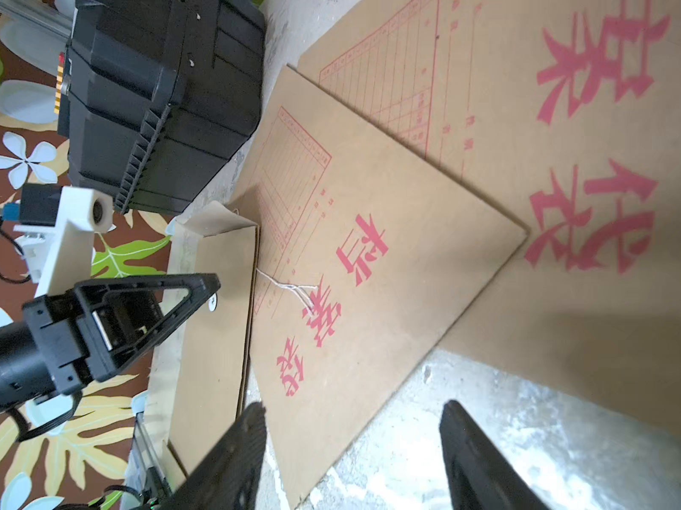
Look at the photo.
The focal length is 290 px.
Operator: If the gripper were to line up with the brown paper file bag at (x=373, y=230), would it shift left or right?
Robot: right
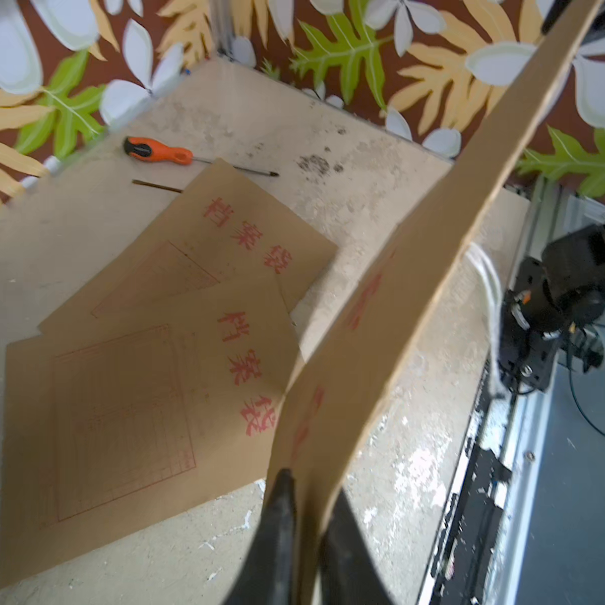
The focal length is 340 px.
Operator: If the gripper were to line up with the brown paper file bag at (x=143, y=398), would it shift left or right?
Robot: left
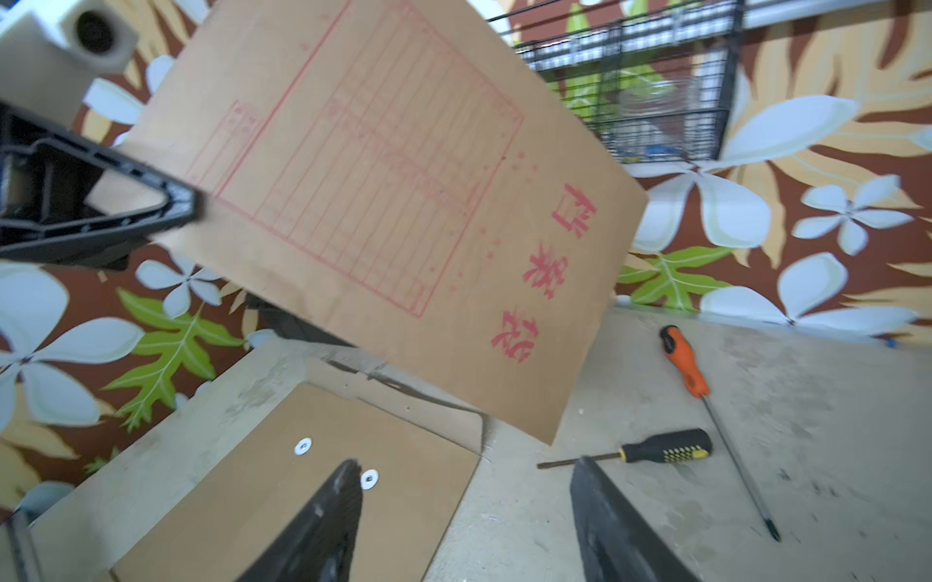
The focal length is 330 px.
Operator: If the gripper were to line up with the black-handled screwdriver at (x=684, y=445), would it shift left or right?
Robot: right
